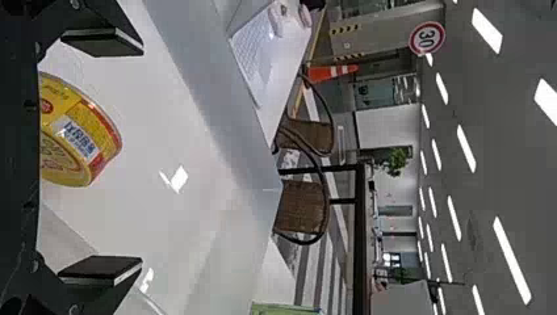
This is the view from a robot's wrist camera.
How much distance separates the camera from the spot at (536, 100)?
3.27 meters
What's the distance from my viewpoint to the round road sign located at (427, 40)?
4.06 meters
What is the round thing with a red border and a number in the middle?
It is a speed limit sign showing 30.
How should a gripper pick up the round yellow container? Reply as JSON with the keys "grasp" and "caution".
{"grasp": "close the jaws on opposite sides of its round wall", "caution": "squeeze gently so it is not dented and does not slip"}
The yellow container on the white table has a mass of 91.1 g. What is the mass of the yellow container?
The yellow container has a mass of 91.1 g.
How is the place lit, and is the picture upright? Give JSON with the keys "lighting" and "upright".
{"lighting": "rows of bright white ceiling lights", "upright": false}
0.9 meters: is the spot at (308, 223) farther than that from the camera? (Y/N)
Y
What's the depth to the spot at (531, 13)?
3.19 meters
